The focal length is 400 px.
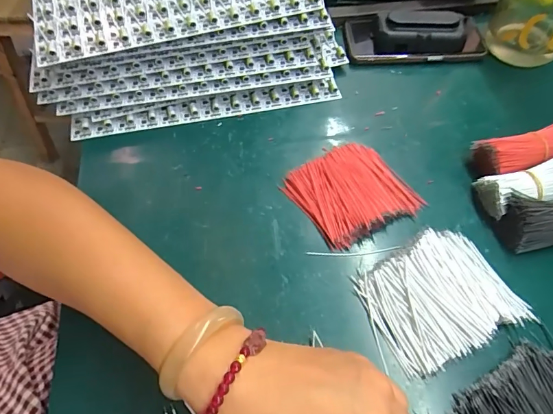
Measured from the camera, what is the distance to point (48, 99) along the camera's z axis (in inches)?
15.88

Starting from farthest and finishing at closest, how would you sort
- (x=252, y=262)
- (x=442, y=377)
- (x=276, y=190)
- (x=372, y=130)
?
(x=372, y=130) → (x=276, y=190) → (x=252, y=262) → (x=442, y=377)

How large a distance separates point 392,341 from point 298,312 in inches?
3.00

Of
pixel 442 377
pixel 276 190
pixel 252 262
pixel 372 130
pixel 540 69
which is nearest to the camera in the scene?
pixel 442 377

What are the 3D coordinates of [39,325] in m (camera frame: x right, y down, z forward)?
(-0.263, 0.131, 0.442)

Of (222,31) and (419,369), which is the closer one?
(419,369)

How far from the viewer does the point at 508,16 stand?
1.590 ft

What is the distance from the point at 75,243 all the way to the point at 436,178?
1.047ft

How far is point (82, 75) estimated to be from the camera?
1.324 feet

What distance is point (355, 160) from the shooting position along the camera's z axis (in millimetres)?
378

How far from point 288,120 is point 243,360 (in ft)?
0.919

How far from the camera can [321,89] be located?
45.1 cm

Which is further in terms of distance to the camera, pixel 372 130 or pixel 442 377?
pixel 372 130

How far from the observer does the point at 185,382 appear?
21.2cm

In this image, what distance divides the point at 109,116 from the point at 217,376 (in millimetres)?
309

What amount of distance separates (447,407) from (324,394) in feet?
0.431

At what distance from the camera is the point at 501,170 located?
367mm

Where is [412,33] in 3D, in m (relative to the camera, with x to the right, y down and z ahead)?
(0.158, -0.202, 0.463)

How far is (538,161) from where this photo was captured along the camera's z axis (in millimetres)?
369

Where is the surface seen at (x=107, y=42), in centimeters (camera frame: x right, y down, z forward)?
(-16.5, -16.1, 38.9)

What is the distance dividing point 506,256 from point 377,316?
13.1 centimetres

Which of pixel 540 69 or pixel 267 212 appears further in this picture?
pixel 540 69

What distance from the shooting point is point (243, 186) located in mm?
385
